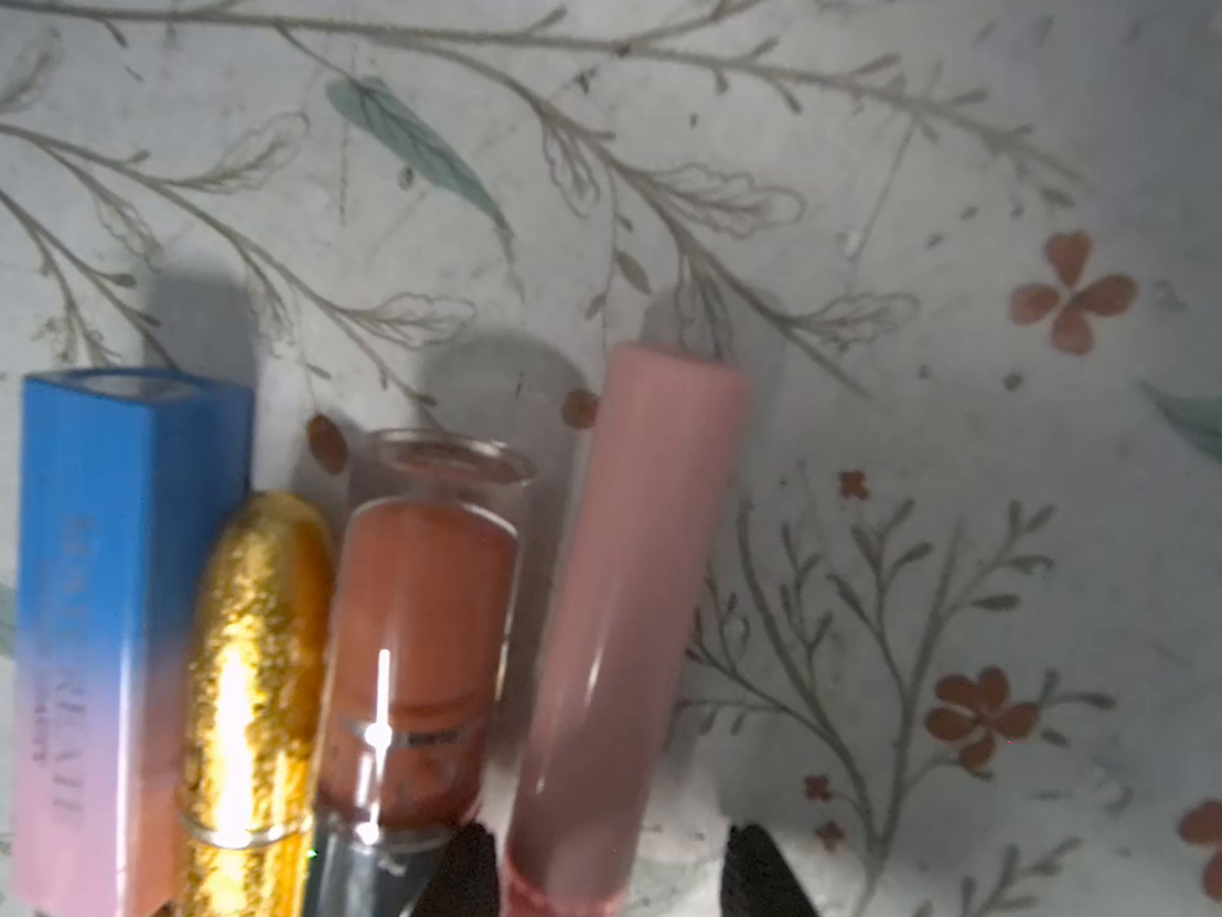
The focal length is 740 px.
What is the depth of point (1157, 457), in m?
0.09
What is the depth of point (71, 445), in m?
0.09
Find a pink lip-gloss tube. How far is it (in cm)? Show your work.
Location: (567, 771)
Opposite edges: (531, 725), (658, 755)
Span in the image = √((658 - 531)² + (755 - 725)²) = 130 px
True span ≈ 1.6 cm
Depth = focal length · true span / span in the image = 740 · 1.6 / 130 = 9.1 cm
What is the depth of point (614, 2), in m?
0.09
